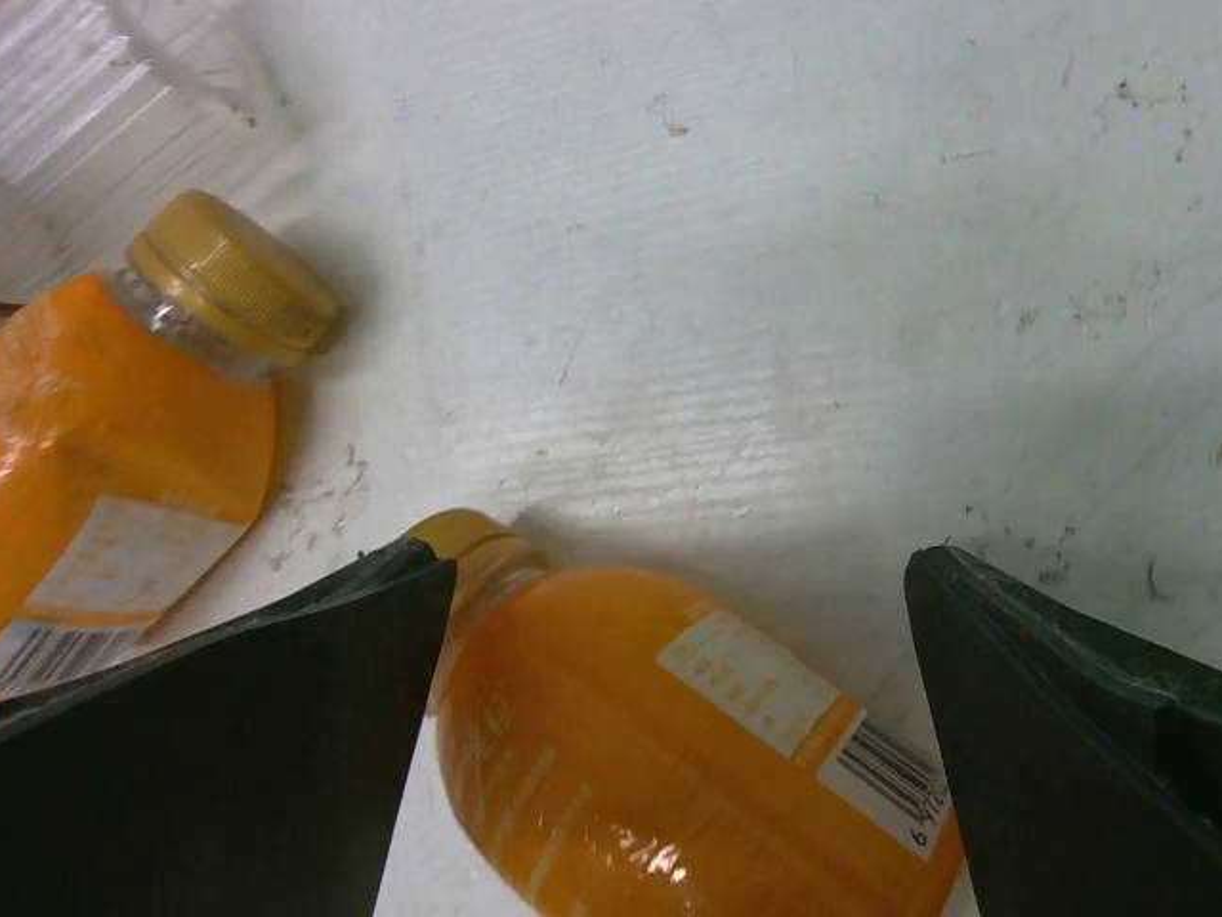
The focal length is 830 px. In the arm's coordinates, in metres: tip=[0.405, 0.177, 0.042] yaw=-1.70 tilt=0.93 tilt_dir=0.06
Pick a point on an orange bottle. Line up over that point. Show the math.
Orange bottle: at (83, 447)
Where the gripper would land: (716, 545)
Offset right in the image ≈ -0.118 m
Offset up in the image ≈ 0.020 m
Image right, in the arm's axes = (cos(yaw), sin(yaw)) = (cos(-1.70), sin(-1.70)) = (-0.129, -0.992)
Image up, in the arm's axes = (-sin(yaw), cos(yaw)) = (0.992, -0.129)
Move = offset right · image right + offset up · image up = -0.118 · (-0.129, -0.992) + 0.020 · (0.992, -0.129) = (0.035, 0.114) m
Target = tip + move = (0.405, 0.177) + (0.035, 0.114) = (0.440, 0.291) m
Length of the move = √(0.035² + 0.114²) = 0.119 m
Lined up to begin with (within 0.02 m)? 0.119 ≥ 0.02, so no
